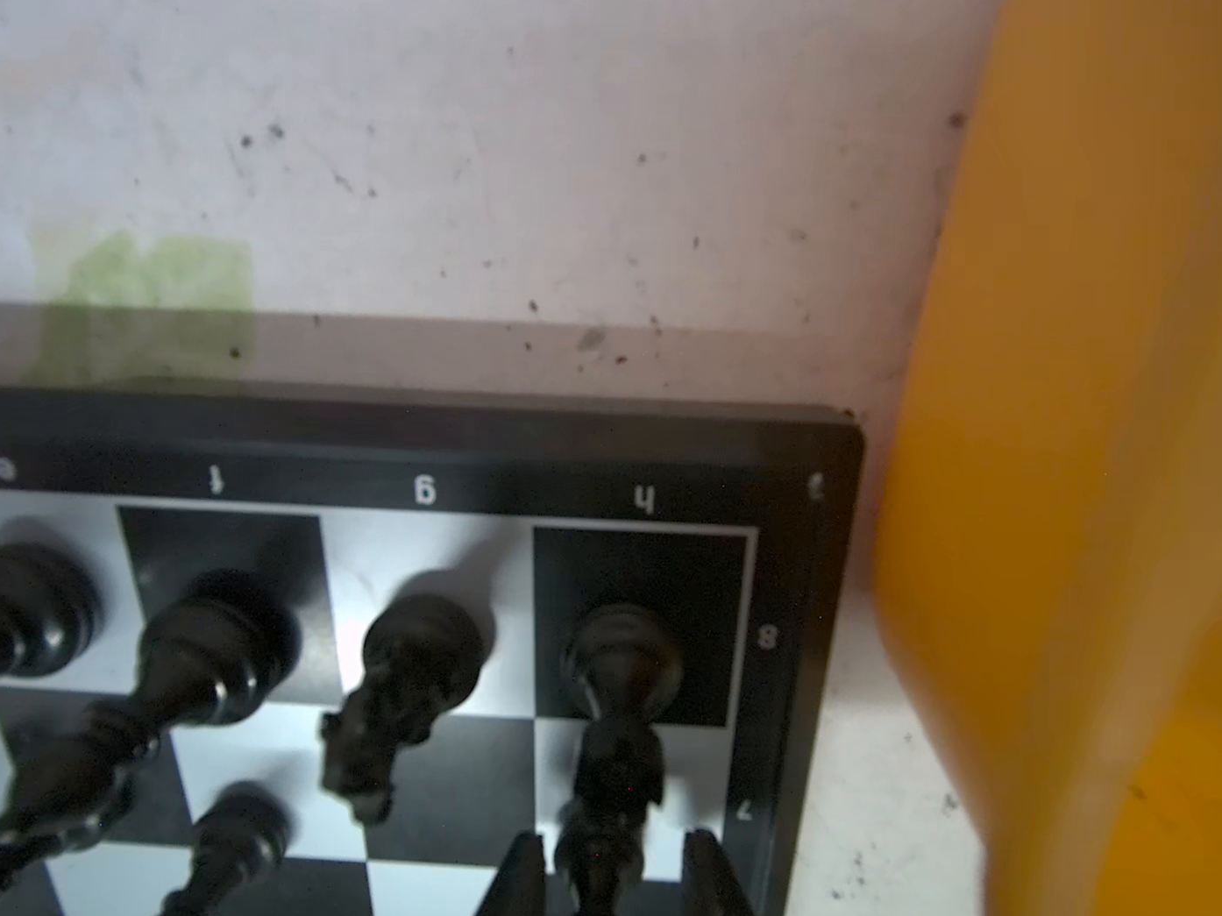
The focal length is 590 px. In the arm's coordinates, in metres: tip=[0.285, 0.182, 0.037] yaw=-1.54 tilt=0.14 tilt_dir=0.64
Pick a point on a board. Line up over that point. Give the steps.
Board: at (351, 428)
Where the gripper would land: (606, 864)
Offset right in the picture ≈ -0.038 m
Offset up in the picture ≈ 0.063 m
Picture right, in the arm's axes = (cos(yaw), sin(yaw)) = (cos(-1.54), sin(-1.54)) = (0.031, -1.000)
Picture up, in the arm's axes = (-sin(yaw), cos(yaw)) = (1.000, 0.031)
Move = offset right · picture right + offset up · picture up = -0.038 · (0.031, -1.000) + 0.063 · (1.000, 0.031) = (0.062, 0.040) m
Goal = tip + move = (0.285, 0.182) + (0.062, 0.040) = (0.347, 0.222) m
Length of the move = √(0.062² + 0.040²) = 0.074 m
Lined up before the move (within 0.02 m)? 0.074 ≥ 0.02, so no
